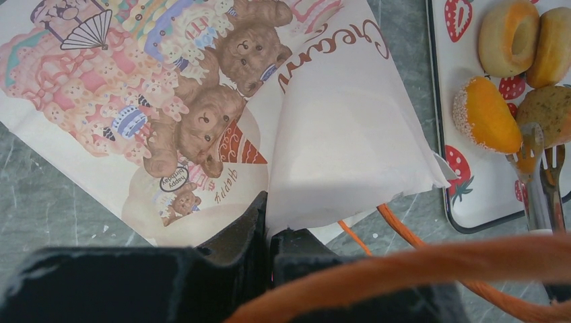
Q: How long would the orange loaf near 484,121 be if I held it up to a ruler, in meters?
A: Probably 0.097 meters.
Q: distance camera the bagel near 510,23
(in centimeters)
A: Roughly 35.5 centimeters.
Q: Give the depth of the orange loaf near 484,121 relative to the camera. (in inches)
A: Around 13.5 inches.
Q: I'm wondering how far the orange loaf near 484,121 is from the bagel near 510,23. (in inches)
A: It comes to 5.1 inches.
